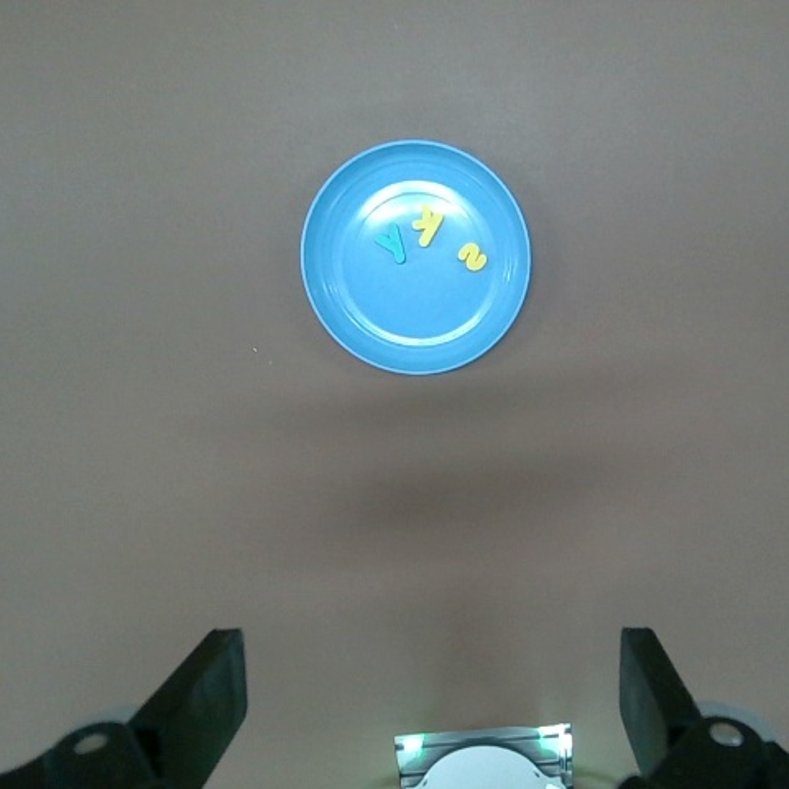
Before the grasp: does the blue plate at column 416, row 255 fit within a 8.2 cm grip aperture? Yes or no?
no

